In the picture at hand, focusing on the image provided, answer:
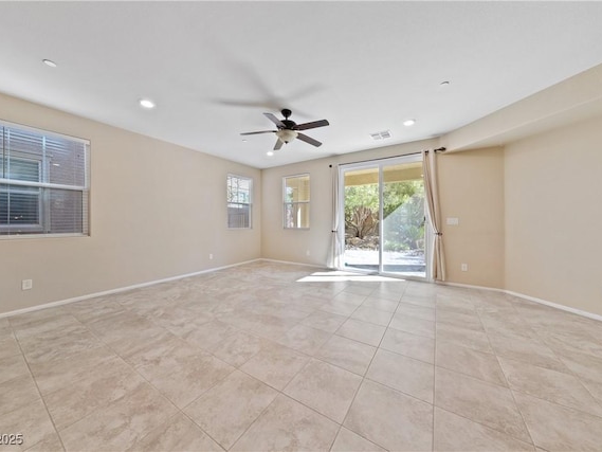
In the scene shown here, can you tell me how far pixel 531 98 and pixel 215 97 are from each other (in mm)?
3967

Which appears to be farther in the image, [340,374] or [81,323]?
[81,323]

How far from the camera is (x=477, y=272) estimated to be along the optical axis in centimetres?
392

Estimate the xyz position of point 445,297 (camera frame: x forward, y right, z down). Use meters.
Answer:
(3.45, 2.28, 1.13)

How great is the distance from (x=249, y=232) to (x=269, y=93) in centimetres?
416

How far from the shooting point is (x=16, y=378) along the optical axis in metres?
1.69

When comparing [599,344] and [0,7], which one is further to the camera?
[599,344]

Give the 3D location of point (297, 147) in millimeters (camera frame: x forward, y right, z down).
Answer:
(4708, -75, -1689)

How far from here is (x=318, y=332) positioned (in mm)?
2379

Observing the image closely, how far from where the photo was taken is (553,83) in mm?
2491

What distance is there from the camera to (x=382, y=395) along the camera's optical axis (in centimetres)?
155

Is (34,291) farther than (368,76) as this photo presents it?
Yes

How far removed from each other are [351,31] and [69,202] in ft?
14.1

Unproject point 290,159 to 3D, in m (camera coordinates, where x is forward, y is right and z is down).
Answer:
(5.59, -0.28, -1.71)

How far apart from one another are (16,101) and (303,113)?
3.69 metres

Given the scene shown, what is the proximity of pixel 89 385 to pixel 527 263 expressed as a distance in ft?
17.6

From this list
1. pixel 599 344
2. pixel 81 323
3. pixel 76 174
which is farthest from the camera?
pixel 76 174

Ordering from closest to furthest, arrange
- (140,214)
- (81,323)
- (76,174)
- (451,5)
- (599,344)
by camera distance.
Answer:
1. (451,5)
2. (599,344)
3. (81,323)
4. (76,174)
5. (140,214)

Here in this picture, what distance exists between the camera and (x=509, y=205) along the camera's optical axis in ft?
11.8

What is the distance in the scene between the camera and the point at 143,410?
55.9 inches

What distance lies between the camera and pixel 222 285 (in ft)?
13.5

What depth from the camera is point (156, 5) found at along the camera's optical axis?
160cm

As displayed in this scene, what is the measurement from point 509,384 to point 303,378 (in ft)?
5.04
